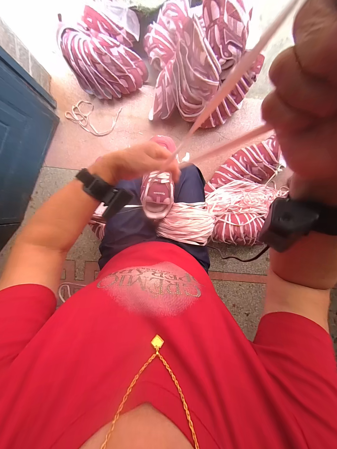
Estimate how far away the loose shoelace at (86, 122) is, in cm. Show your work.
Edges: (64, 113), (116, 123)
Actual span ~ 28.7 cm
Span in the image = sqrt((116 - 64)**2 + (123 - 113)**2) = 53 px
Focal length ~ 160 px
Depth = focal length * actual span / span in the image = 160 * 28.7 / 53 = 86.6 cm
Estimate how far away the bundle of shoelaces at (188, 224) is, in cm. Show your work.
Edges: (158, 224), (214, 224)
Actual span ~ 17.8 cm
Span in the image = 214 - 158 = 56 px
Depth = focal length * actual span / span in the image = 160 * 17.8 / 56 = 50.9 cm
